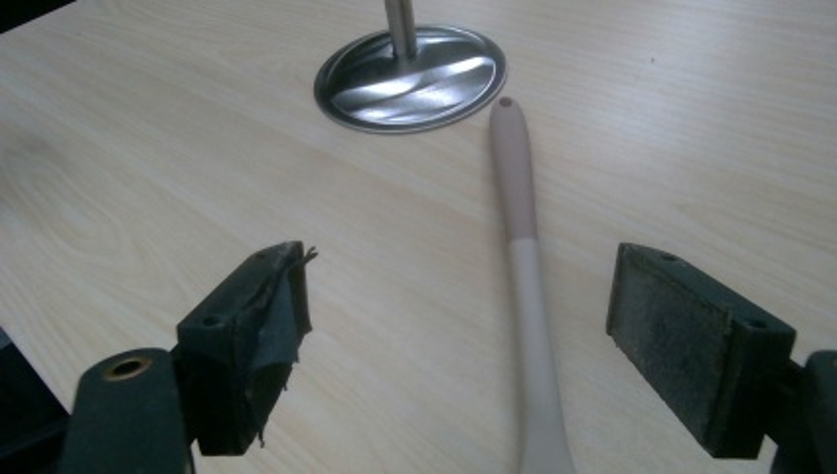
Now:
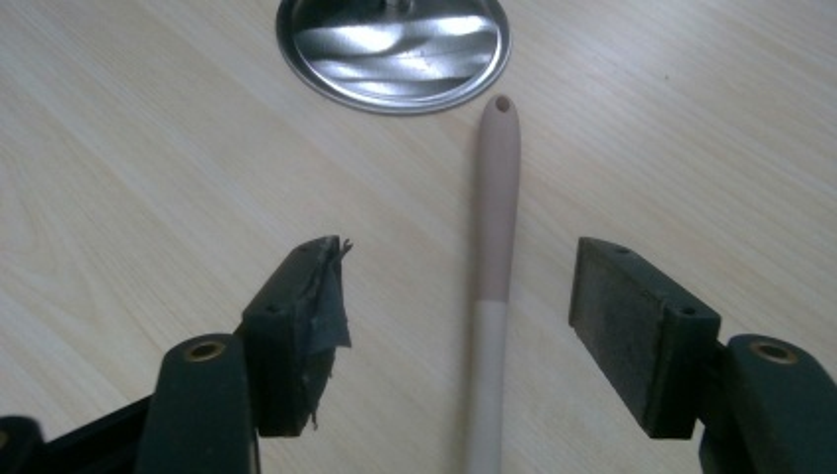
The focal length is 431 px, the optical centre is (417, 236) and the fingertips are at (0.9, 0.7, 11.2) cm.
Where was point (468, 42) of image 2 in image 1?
[472, 73]
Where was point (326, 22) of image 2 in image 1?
[354, 82]
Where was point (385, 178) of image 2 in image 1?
[415, 177]
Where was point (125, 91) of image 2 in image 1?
[203, 156]
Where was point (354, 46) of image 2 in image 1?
[377, 93]
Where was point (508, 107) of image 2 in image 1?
[510, 103]
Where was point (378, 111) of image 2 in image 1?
[403, 132]
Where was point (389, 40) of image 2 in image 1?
[406, 86]
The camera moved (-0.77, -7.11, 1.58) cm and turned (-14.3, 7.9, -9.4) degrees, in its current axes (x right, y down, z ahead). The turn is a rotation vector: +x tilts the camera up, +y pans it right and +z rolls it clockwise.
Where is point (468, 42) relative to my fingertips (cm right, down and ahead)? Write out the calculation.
Match in image 1: (472, 73)
Lens distortion: small
Without the rotation = (472, 73) rotated by (14.3, -7.9, 9.4) degrees = (454, -54)
Disparity in y = -54 - 42 = -96 px
Pixels from centre = -54 - 236 = -290 px
Depth = (focal length × move down - pixels from centre × move ahead) / disparity = (431 × (-7.11) - (-290) × 1.58) / (-96) = (-3064.41 - (-458.2)) / (-96) = -2606.21 / (-96) = 27.1 cm
Right of the camera = (x - centre x) × depth / focal length = (468 - 417) × 27.1 / 431 = 3.2 cm
Down from the camera = (y - centre y) × depth / focal length = (42 - 236) × 27.1 / 431 = -12.2 cm
Offset = (right, down, depth) - fingertips = (3.2, -12.2, 27.1) - (0.9, 0.7, 11.2) = (2.3, -12.9, 15.9) cm
Is that point where the fingertips would close? no
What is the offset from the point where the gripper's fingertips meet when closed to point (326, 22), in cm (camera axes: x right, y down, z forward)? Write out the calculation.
Match in image 1: (354, 82)
Lens distortion: small
Without the rotation = (354, 82) rotated by (14.3, -7.9, 9.4) degrees = (319, -77)
Disparity in y = -77 - 22 = -99 px
Pixels from centre = -77 - 236 = -313 px
Depth = (focal length × move down - pixels from centre × move ahead) / disparity = (431 × (-7.11) - (-313) × 1.58) / (-99) = (-3064.41 - (-494.54)) / (-99) = -2569.87 / (-99) = 26.0 cm
Right of the camera = (x - centre x) × depth / focal length = (326 - 417) × 26.0 / 431 = -5.5 cm
Down from the camera = (y - centre y) × depth / focal length = (22 - 236) × 26.0 / 431 = -12.9 cm
Offset = (right, down, depth) - fingertips = (-5.5, -12.9, 26.0) - (0.9, 0.7, 11.2) = (-6.4, -13.6, 14.8) cm
Is that point where the fingertips would close? no
